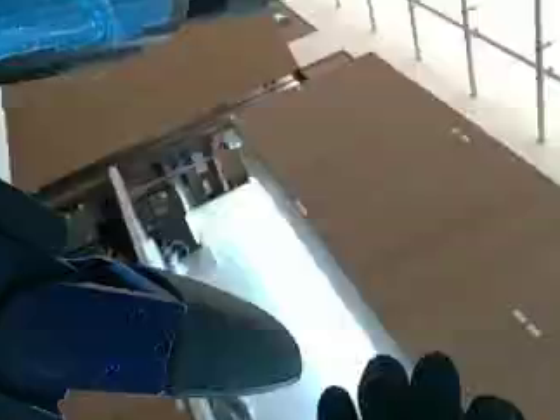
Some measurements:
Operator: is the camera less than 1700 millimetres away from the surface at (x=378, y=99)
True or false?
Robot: False
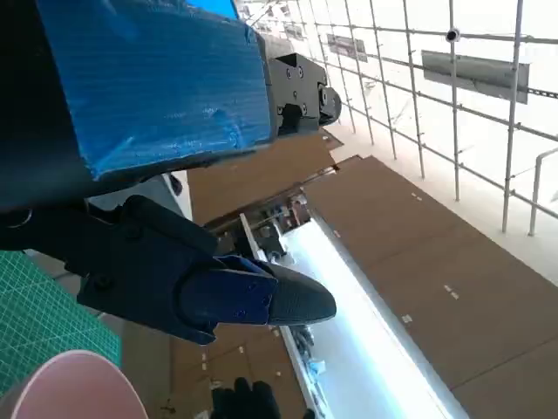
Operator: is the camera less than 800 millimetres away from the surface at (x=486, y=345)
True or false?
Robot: False
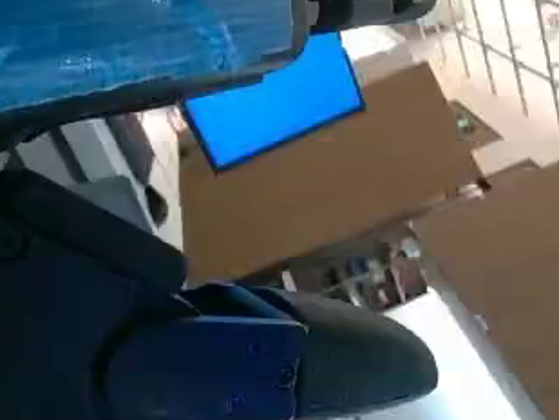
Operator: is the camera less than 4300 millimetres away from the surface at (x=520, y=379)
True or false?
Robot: True
